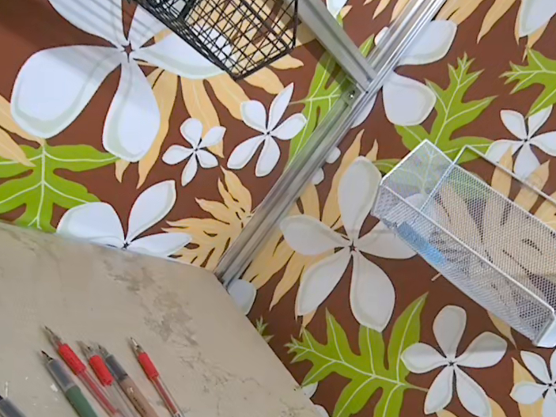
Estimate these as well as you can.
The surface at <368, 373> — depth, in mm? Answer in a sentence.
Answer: From the viewpoint of this photo, the surface at <368, 373> is 791 millimeters away.
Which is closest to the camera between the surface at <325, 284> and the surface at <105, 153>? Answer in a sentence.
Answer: The surface at <325, 284> and the surface at <105, 153> differ in depth, and the closer of them is the surface at <105, 153>.
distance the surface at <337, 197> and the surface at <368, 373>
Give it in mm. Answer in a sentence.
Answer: distance from the surface at <337, 197> to the surface at <368, 373> is roughly 277 millimeters
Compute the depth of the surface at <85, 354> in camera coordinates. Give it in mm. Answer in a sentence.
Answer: The surface at <85, 354> has a depth from the camera of 497 millimeters.
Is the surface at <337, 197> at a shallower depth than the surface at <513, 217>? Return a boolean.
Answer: false
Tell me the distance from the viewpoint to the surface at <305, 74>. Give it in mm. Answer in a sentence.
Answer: In this image, the depth of the surface at <305, 74> is roughly 821 millimeters.
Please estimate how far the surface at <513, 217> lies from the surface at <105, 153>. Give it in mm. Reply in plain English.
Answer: Straight-line distance, the surface at <513, 217> to the surface at <105, 153>: 539 millimeters.
